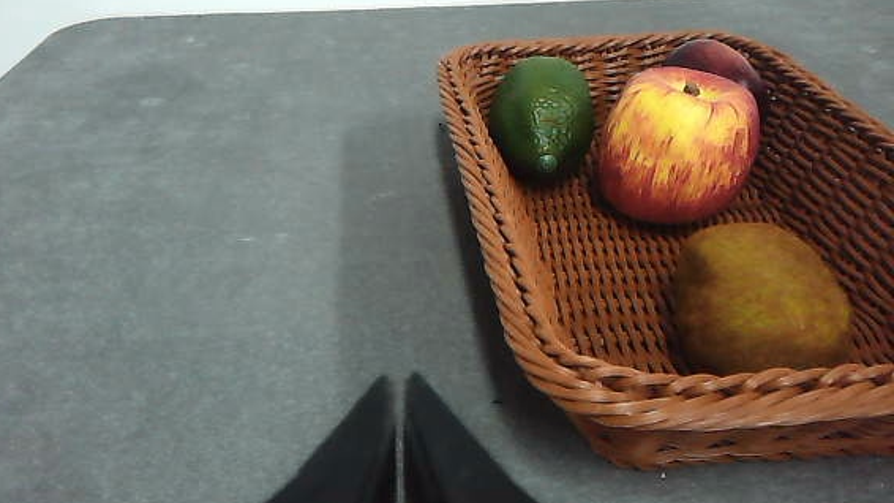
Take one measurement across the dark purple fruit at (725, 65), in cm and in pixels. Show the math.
Physical size ≈ 4.6 cm
Edges: (678, 47), (764, 80)
Size in pixels = √((764 − 678)² + (80 − 47)²) = 92 px
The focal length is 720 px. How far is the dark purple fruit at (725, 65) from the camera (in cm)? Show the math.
Distance from the camera = focal length × physical size ÷ size in pixels = 720 × 4.6 ÷ 92 = 36.0 cm
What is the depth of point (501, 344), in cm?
29.9
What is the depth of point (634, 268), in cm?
32.8
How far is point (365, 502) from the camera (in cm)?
8.6
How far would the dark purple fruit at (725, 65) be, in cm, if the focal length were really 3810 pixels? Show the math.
Distance from the camera = focal length × physical size ÷ size in pixels = 3810 × 4.6 ÷ 92 = 190.5 cm
